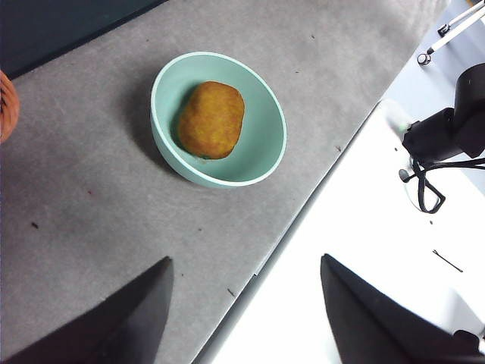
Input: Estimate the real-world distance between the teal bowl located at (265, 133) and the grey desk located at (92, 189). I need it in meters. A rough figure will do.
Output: 0.16 m
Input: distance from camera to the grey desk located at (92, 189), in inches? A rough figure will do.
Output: 11 in
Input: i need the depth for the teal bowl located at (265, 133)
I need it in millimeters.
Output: 322 mm
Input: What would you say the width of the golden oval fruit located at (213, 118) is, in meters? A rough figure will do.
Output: 0.05 m
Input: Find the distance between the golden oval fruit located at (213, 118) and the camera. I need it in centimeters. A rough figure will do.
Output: 29 cm
